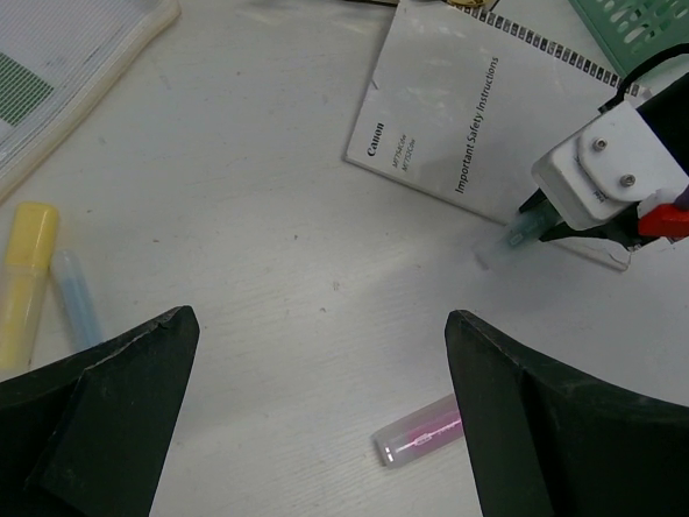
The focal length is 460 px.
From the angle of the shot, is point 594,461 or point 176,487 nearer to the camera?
point 594,461

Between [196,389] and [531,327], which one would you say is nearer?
[196,389]

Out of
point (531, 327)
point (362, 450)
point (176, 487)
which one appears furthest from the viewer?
point (531, 327)

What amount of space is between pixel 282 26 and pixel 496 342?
0.347m

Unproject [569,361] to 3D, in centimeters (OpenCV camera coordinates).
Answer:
(17.5, 8.0, 35.5)

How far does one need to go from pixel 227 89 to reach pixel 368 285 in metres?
0.183

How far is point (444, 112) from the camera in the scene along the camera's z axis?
38.0 centimetres

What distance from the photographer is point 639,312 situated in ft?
1.259

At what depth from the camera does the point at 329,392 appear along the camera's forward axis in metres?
0.305

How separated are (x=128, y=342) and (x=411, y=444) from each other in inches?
9.57

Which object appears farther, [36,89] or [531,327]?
[531,327]

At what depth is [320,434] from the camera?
0.972 ft

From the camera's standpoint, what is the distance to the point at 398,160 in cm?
36.1

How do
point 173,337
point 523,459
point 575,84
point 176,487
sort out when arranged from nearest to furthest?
point 523,459 → point 173,337 → point 176,487 → point 575,84

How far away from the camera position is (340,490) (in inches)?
11.42

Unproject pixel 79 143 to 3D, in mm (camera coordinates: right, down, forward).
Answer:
(-181, -78, 308)

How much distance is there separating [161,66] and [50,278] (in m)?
0.172

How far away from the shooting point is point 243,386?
0.960ft

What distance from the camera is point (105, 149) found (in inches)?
12.27

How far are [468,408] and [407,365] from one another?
0.201m

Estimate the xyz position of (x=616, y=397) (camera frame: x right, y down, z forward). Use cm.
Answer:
(4.6, 2.3, 7.7)

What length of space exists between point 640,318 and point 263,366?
0.313 meters

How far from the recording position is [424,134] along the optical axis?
371mm
